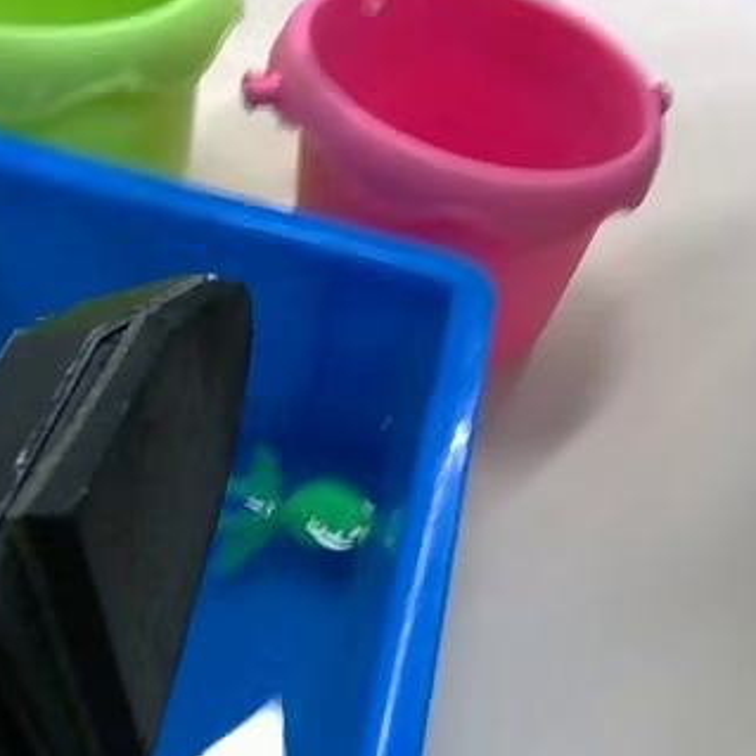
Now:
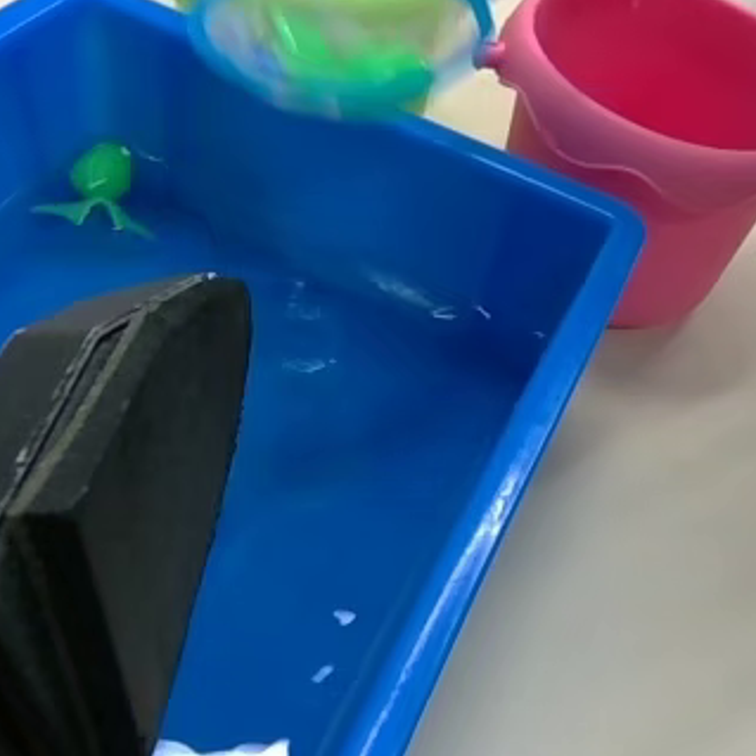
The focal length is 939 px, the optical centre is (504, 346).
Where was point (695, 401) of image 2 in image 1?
[559, 440]
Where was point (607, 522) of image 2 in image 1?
[499, 610]
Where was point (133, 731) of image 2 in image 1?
on the gripper
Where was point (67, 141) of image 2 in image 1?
out of view
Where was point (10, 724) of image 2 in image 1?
on the gripper
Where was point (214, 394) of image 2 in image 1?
on the gripper
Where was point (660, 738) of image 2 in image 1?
out of view
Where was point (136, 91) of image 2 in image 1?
out of view
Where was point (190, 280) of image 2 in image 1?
on the gripper
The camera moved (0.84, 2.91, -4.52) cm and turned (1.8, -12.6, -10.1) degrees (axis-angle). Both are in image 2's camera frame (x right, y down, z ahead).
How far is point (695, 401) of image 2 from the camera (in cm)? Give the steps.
Match in image 1: (559, 440)
Lens distortion: small
Without the rotation = (559, 440) rotated by (-1.8, 12.6, 10.1) degrees = (751, 501)
Parallax in y = 501 - 401 = 100 px
Pixels from centre = 501 - 346 = 155 px
Depth = (focal length * move down - pixels from centre * move ahead) / parallax = (939 * 2.91 - 155 * (-4.52)) / 100 = (2732.49 - (-700.6)) / 100 = 3433.09 / 100 = 34.3 cm
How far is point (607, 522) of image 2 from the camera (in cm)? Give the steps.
Match in image 1: (499, 610)
Lens distortion: small
Without the rotation = (499, 610) rotated by (-1.8, 12.6, 10.1) degrees = (658, 661)
Parallax in y = 661 - 522 = 139 px
Pixels from centre = 661 - 346 = 315 px
Depth = (focal length * move down - pixels from centre * move ahead) / parallax = (939 * 2.91 - 315 * (-4.52)) / 139 = (2732.49 - (-1423.8)) / 139 = 4156.29 / 139 = 29.9 cm
